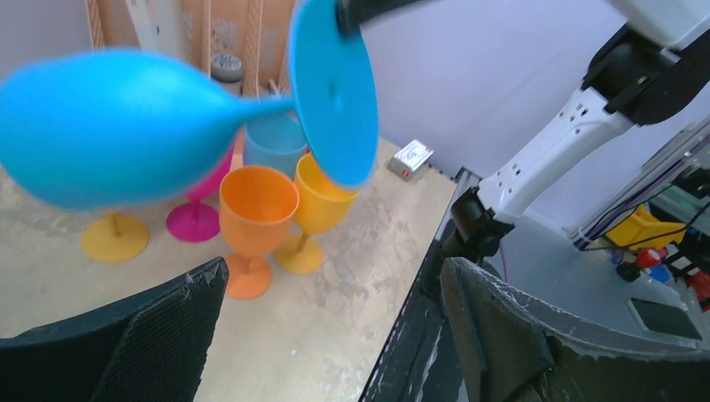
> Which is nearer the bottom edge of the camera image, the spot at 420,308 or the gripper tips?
the spot at 420,308
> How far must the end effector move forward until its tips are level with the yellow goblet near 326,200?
19.7 centimeters
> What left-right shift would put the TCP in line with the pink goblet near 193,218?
left by 23.2 centimeters
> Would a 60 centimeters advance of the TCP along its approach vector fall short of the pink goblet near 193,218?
no
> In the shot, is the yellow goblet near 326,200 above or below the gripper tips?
above
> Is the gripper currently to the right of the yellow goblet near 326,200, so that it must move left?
yes
